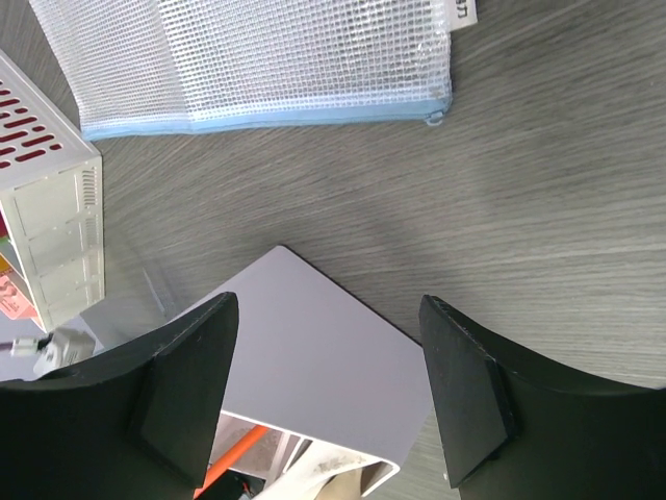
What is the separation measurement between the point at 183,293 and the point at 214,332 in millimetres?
337

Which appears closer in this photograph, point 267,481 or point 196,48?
point 196,48

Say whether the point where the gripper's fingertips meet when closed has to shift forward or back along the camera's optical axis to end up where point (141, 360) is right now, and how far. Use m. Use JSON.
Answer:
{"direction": "back", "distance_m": 0.069}

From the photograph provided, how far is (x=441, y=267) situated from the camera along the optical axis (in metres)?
0.213

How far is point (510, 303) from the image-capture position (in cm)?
20.0

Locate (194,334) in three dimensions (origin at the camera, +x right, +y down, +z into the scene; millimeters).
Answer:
(-35, 21, 102)

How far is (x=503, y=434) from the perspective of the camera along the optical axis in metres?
0.076

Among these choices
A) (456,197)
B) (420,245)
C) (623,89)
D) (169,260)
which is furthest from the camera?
(169,260)

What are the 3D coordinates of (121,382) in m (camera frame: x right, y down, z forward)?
(-0.036, 0.022, 0.068)

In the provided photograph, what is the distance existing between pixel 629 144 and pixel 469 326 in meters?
0.092

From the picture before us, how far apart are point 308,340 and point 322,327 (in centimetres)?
1.2

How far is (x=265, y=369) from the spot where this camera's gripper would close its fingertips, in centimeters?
8.5

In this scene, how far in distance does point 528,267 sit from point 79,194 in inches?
15.68

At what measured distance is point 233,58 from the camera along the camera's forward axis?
219 mm

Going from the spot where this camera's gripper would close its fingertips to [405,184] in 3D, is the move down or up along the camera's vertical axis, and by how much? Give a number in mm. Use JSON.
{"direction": "up", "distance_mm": 50}

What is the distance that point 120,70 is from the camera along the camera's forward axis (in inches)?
11.00

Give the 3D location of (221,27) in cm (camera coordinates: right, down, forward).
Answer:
(-6.0, -11.7, 21.2)

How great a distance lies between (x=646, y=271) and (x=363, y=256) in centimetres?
13.5

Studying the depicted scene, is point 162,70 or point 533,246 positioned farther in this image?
point 162,70

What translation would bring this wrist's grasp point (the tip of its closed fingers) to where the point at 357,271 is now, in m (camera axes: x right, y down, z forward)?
(0.017, -0.005, 0.104)

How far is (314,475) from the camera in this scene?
0.243m

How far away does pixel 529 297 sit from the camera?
19.2 centimetres

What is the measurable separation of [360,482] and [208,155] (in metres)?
0.235

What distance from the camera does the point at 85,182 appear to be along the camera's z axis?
1.267ft

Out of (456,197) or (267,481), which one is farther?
(267,481)

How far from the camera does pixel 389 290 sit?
245mm

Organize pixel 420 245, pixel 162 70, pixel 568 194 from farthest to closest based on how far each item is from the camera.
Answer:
pixel 162 70 > pixel 420 245 > pixel 568 194
